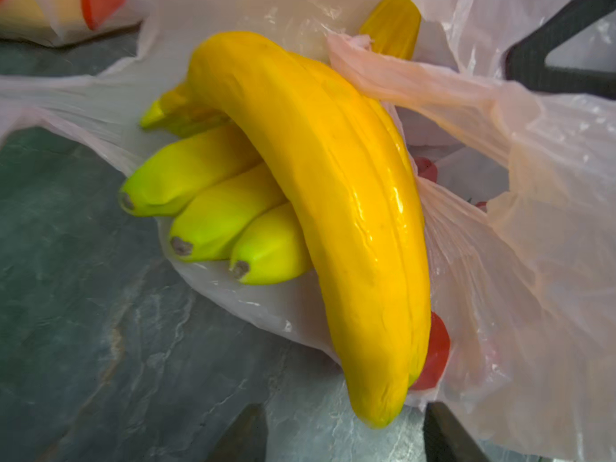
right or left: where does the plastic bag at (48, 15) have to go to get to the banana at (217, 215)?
Right.
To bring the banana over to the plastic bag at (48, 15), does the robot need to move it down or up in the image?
Up.
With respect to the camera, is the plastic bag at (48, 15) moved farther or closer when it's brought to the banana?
Closer.
